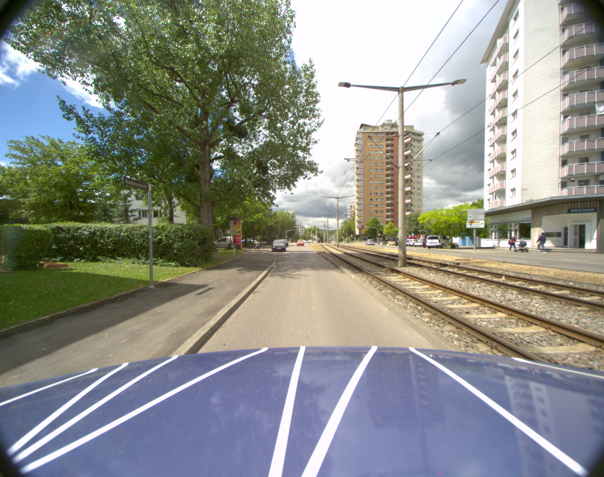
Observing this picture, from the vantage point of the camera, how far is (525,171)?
2836cm

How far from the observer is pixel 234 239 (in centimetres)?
2641

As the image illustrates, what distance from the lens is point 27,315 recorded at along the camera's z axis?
4100 mm

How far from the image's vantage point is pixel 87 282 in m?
6.47

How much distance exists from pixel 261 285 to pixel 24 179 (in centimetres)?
2974

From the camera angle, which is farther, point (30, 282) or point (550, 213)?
point (550, 213)

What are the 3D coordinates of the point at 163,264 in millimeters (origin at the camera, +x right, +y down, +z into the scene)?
(-6237, 1067, 9469)

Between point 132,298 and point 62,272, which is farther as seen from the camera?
point 62,272

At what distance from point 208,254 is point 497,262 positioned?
17814 millimetres

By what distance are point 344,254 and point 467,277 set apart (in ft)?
46.7

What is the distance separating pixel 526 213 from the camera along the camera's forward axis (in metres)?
23.8

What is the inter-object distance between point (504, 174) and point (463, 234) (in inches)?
660

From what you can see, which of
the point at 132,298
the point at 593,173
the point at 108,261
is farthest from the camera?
the point at 593,173

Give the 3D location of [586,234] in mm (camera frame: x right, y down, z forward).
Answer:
(24813, -540, 18552)

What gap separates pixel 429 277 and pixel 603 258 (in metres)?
17.3

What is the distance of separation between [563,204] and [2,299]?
33291mm

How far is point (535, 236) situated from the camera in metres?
22.3

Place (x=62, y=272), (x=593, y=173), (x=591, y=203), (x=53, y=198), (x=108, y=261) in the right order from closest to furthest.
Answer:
(x=62, y=272), (x=108, y=261), (x=591, y=203), (x=53, y=198), (x=593, y=173)

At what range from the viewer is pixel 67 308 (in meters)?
4.53

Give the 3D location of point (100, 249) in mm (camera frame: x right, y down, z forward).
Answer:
(-9313, 380, 9750)

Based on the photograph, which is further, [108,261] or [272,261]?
[272,261]

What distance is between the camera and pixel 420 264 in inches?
569

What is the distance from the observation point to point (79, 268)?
29.7 ft
